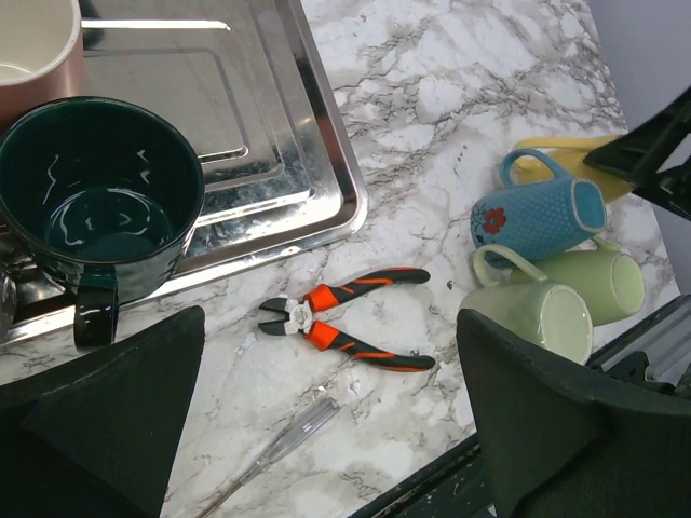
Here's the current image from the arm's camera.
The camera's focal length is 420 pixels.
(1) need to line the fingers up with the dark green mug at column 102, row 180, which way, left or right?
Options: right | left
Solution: left
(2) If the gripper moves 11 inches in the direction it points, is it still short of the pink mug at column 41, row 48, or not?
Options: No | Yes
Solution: No
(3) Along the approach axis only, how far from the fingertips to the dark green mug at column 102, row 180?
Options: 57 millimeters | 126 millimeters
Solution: 126 millimeters
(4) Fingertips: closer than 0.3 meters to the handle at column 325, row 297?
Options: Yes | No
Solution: Yes
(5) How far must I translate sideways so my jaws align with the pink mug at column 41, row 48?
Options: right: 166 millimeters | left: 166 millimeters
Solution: left: 166 millimeters
